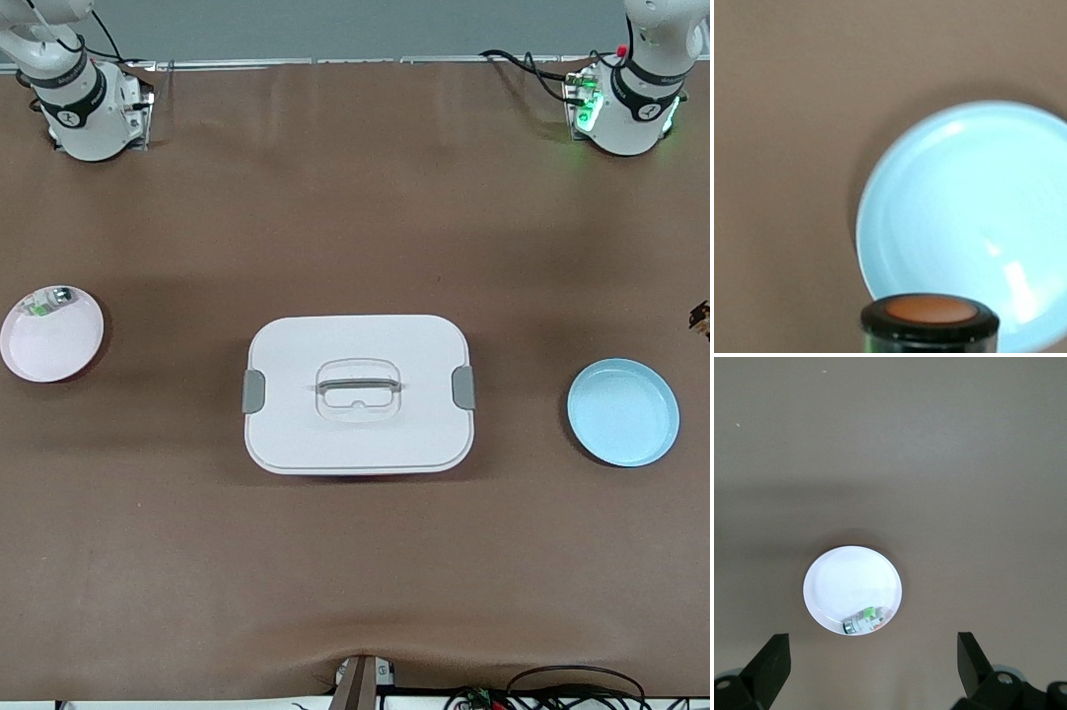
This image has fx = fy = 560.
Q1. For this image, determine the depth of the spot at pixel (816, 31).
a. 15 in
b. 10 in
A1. a

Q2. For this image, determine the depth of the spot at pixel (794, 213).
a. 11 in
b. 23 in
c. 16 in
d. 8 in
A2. c

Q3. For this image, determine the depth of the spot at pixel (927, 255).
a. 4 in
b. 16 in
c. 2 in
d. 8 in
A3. b

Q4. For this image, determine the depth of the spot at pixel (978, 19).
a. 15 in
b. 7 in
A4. a

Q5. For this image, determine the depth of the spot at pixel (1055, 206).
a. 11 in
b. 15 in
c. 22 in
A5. b

